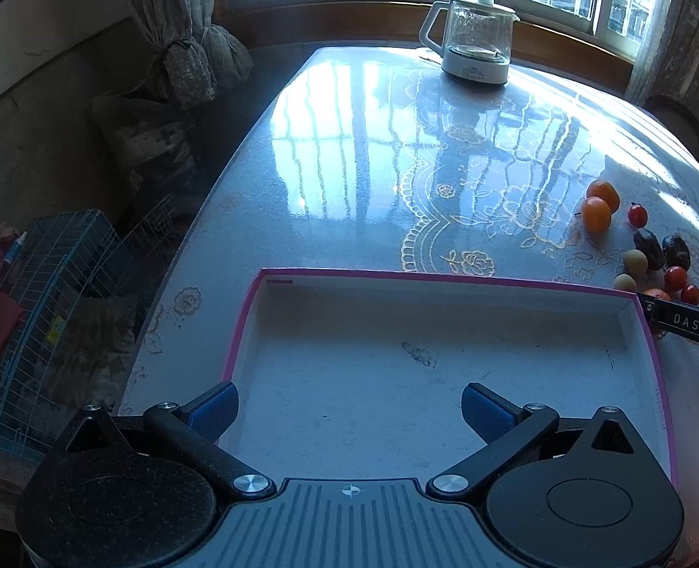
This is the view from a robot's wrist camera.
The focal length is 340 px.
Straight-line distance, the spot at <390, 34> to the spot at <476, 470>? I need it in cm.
~127.4 centimeters
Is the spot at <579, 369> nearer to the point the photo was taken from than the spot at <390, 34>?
yes
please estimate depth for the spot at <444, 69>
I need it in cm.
~53.7 centimeters
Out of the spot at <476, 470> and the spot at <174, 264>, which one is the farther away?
the spot at <174, 264>
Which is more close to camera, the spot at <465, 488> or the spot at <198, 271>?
the spot at <465, 488>
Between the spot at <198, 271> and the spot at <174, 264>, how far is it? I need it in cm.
~3.1 centimeters
